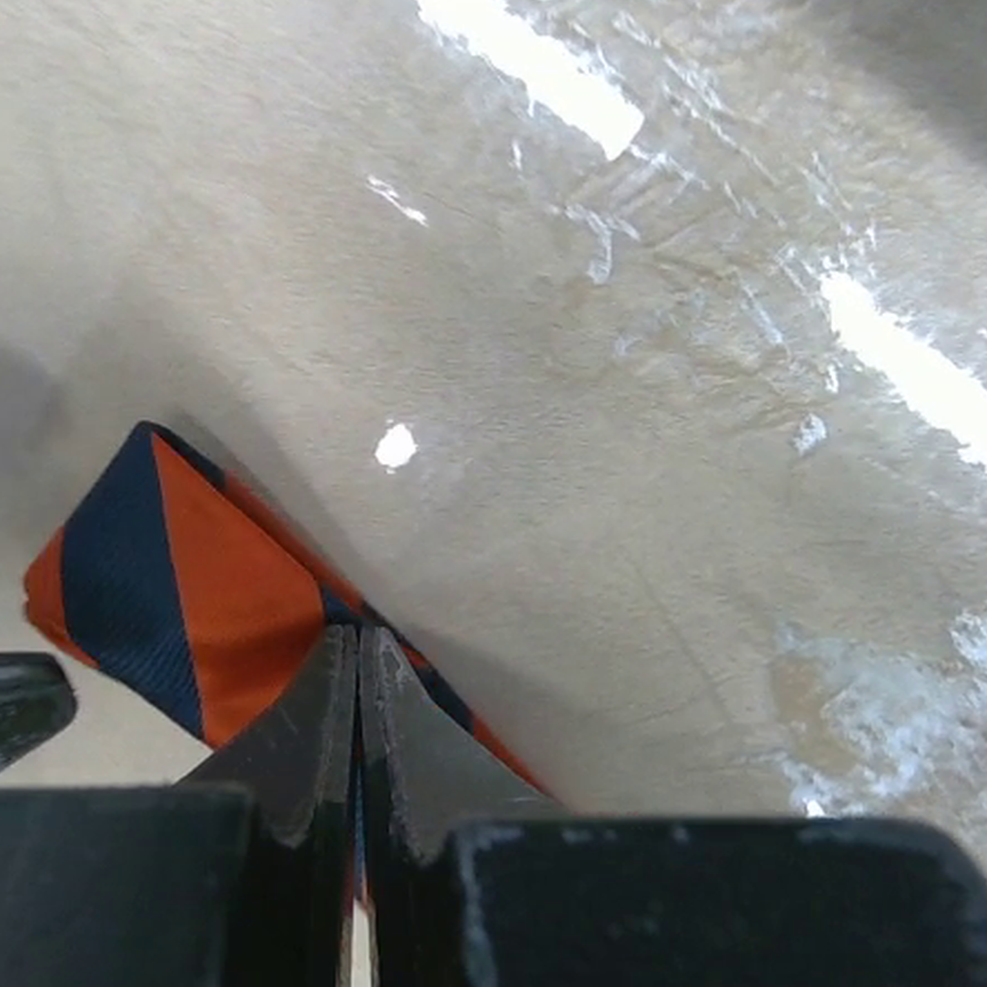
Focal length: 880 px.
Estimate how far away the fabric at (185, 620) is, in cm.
15.7
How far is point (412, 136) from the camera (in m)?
0.14
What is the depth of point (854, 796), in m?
0.14
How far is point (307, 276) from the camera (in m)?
0.15
